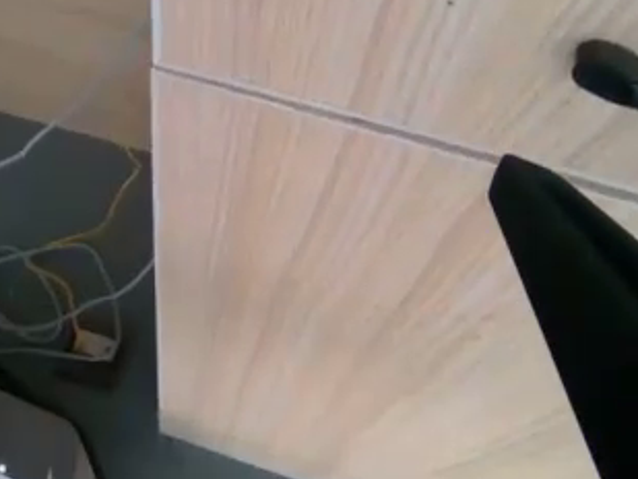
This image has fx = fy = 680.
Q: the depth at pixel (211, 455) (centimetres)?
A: about 101.2 centimetres
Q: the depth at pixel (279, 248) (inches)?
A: about 19.4 inches
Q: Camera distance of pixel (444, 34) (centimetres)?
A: about 27.6 centimetres
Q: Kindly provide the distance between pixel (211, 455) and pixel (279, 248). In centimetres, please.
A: about 62.2 centimetres
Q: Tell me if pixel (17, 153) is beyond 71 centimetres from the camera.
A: yes
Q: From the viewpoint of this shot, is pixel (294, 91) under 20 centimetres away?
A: no
